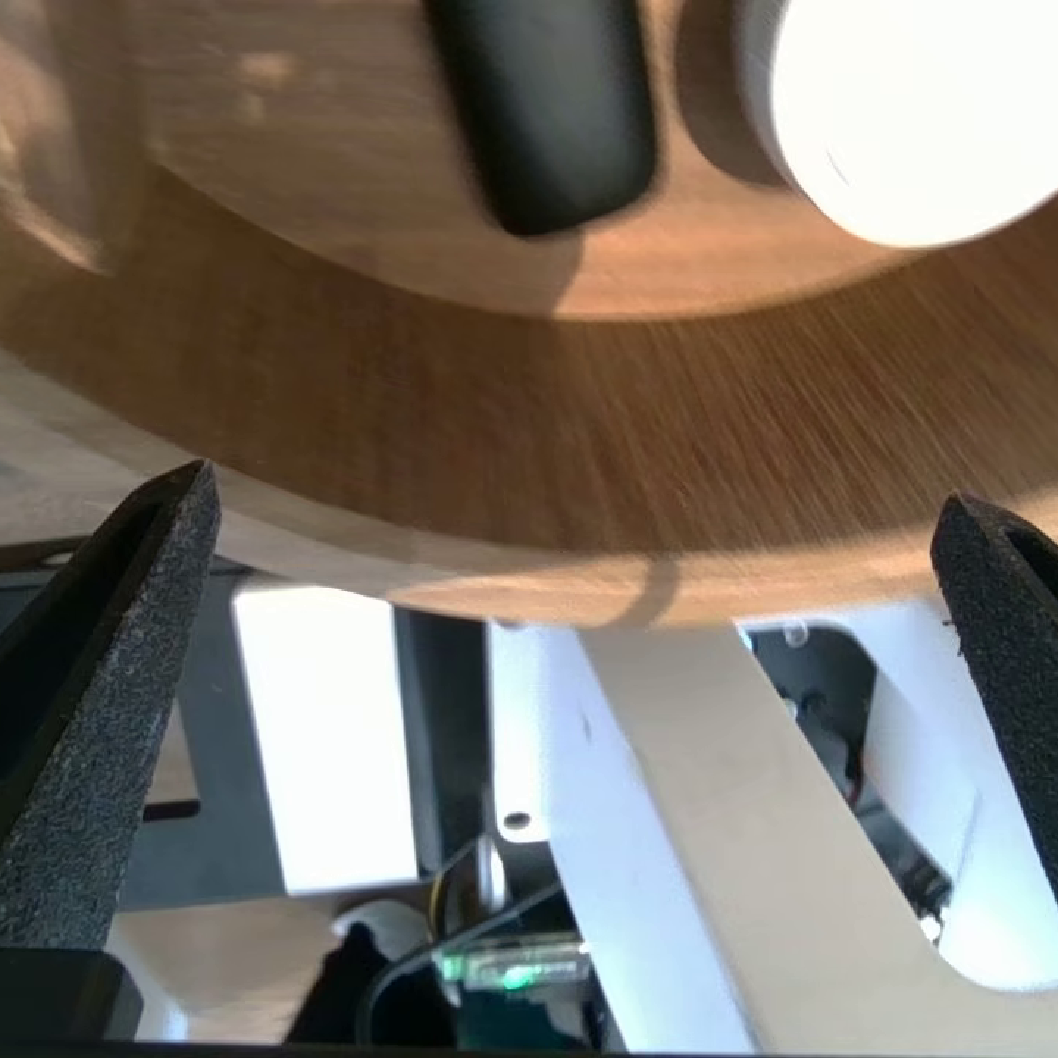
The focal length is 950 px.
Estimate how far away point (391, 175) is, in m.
0.242
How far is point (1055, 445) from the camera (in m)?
0.206
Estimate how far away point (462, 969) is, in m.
0.392
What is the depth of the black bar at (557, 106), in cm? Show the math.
Actual size ≈ 4.6 cm
Edge pixels: (458, 122), (651, 93)
Apparent size = sqrt((651 - 458)^2 + (122 - 93)^2) = 195 px
Depth = focal length * actual size / apparent size = 950 * 4.6 / 195 = 22.4 cm
